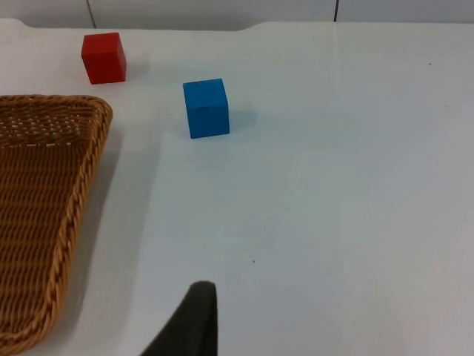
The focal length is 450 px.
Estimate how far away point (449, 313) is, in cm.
40.8
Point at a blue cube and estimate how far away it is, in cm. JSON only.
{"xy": [206, 107], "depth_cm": 52.5}
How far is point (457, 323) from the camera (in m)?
0.401
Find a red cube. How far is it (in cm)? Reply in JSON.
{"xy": [102, 57], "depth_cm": 61.3}
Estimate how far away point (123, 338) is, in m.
0.402
